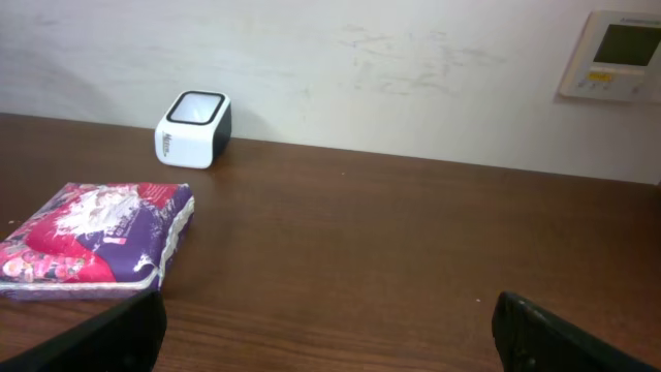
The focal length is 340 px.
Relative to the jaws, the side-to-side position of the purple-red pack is 8 in left.
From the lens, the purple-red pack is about 11 in away.
